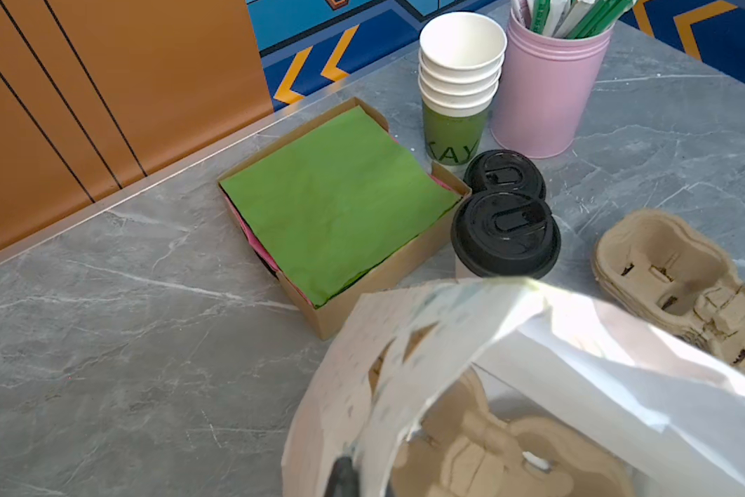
Tell me how wide the top cup @ (462, 41) is. Tell me briefly.

0.089 m

